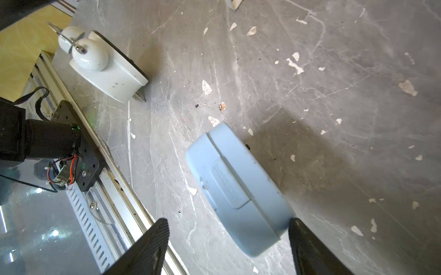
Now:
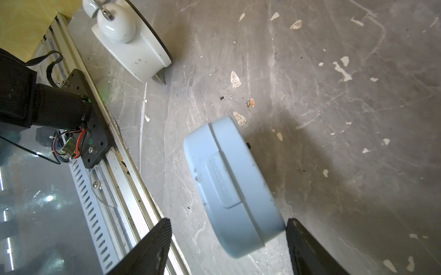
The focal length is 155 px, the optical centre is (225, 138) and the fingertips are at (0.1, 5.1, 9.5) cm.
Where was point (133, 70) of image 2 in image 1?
[112, 93]
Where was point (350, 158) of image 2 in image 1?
[311, 141]
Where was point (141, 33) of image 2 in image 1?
[114, 60]
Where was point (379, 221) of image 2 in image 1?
[343, 192]
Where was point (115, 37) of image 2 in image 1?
[91, 67]
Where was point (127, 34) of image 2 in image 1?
[100, 63]
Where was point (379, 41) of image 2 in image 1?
[321, 35]
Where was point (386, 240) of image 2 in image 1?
[350, 208]
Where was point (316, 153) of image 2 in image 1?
[283, 142]
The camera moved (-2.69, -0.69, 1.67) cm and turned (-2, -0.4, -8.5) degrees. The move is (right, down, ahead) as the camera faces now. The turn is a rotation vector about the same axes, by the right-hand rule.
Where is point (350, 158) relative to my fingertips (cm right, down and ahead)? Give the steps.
Same point in image 1: (311, 141)
Lens distortion: small
With the camera's turn undone = (311, 141) rotated by (2, 0.4, 8.5) degrees = (311, 148)
Parallax in x = 311 - 350 = -39 px
Pixels from centre = 311 - 225 = 86 px
Depth = (focal length × move right - pixels from centre × move ahead) / parallax = (155 × (-2.69) - 86 × 1.67) / (-39) = (-416.95 - 143.62) / (-39) = -560.57 / (-39) = 14.4 cm
Right of the camera = (x - centre x) × depth / focal length = (350 - 225) × 14.4 / 155 = 11.6 cm
Down from the camera = (y - centre y) × depth / focal length = (158 - 138) × 14.4 / 155 = 1.9 cm
Offset = (right, down, depth) - fingertips = (11.6, 1.9, 14.4) - (0.1, 5.1, 9.5) = (11.5, -3.2, 4.9) cm
Between the fingers? no
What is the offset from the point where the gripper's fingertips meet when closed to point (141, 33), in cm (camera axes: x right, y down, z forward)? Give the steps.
Same point in image 1: (114, 60)
Lens distortion: small
With the camera's turn undone = (114, 60) rotated by (2, 0.4, 8.5) degrees = (127, 38)
Parallax in x = 127 - 141 = -14 px
Pixels from centre = 127 - 225 = -98 px
Depth = (focal length × move right - pixels from centre × move ahead) / parallax = (155 × (-2.69) - (-98) × 1.67) / (-14) = (-416.95 - (-163.66)) / (-14) = -253.29 / (-14) = 18.1 cm
Right of the camera ≈ -9.9 cm
Down from the camera ≈ -11.5 cm
Offset = (right, down, depth) - fingertips = (-9.9, -11.5, 18.1) - (0.1, 5.1, 9.5) = (-10.0, -16.6, 8.6) cm
Between the fingers? no
